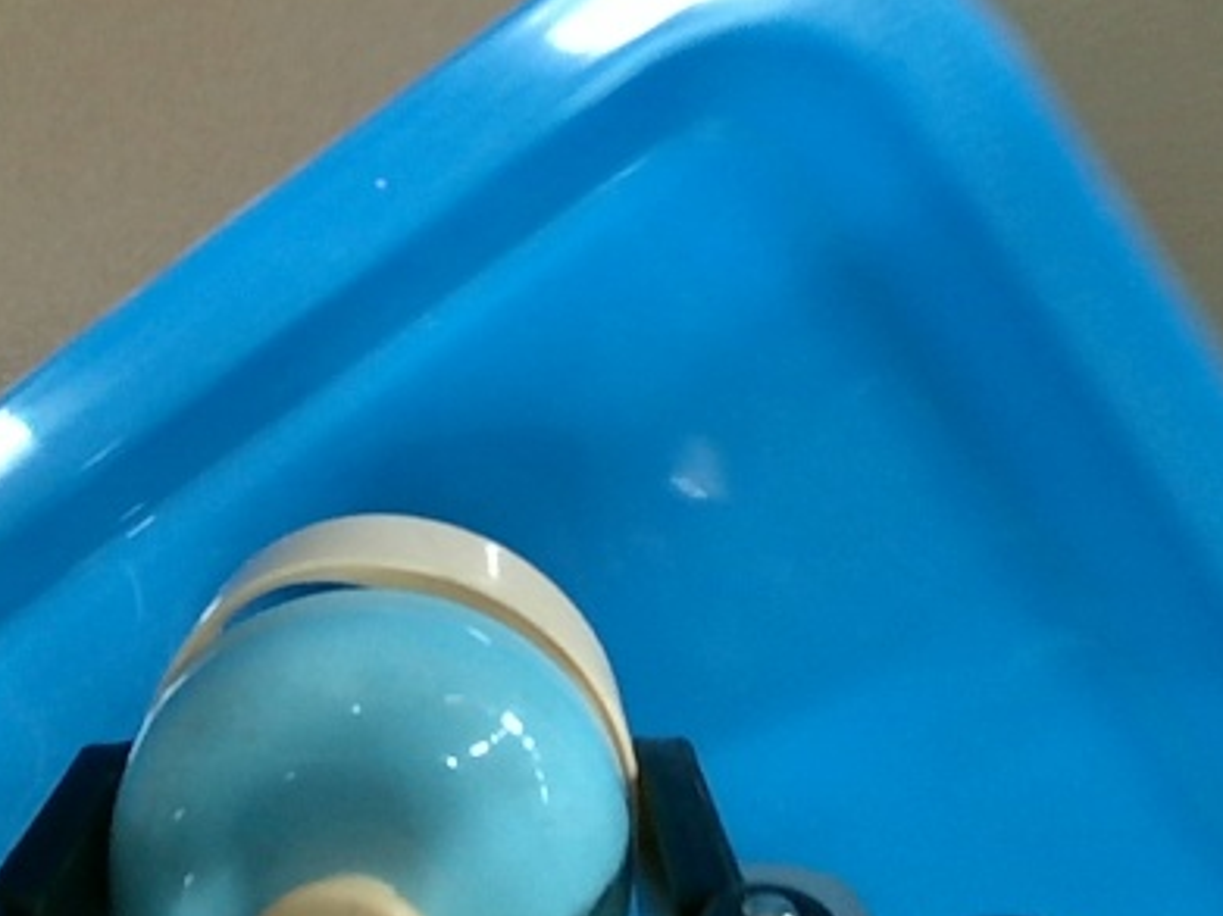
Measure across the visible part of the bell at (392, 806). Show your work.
True size ≈ 5.6 cm
Edge pixels: (117, 806), (636, 806)
Apparent size = 636 - 117 = 519 px
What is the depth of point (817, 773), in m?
0.185
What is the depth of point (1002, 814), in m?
0.186
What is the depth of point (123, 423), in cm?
15.5
